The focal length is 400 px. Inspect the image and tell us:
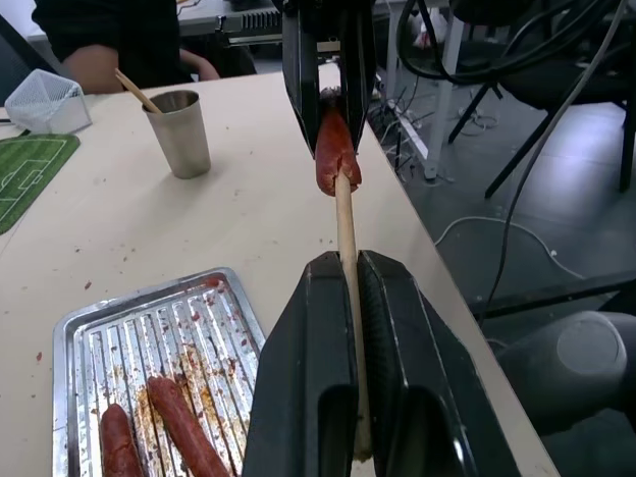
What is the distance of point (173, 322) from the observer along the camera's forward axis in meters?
0.313

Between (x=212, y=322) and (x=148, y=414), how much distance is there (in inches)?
3.05

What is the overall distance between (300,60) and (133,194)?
0.366 metres

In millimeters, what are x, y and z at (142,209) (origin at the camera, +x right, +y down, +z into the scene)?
(-194, -32, 444)

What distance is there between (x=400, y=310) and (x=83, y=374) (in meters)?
0.292

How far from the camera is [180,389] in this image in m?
0.267

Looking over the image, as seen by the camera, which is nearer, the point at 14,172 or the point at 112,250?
the point at 112,250

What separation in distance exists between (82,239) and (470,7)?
1.329ft

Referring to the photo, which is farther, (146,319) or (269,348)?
(146,319)

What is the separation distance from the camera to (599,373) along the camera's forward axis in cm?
38.0

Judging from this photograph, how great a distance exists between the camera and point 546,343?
1.451 feet

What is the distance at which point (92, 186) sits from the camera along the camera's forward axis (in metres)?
0.489

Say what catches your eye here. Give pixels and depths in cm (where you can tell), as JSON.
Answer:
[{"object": "cup", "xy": [180, 131], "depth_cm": 44.8}, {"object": "clear angular plastic container", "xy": [46, 100]}]

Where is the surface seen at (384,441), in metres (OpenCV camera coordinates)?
(0.011, 0.033, 0.064)

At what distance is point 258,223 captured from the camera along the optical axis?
41.1 centimetres

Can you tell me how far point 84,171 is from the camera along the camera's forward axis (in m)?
0.517

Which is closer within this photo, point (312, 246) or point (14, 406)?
point (14, 406)

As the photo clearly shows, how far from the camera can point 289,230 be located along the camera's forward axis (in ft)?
1.311
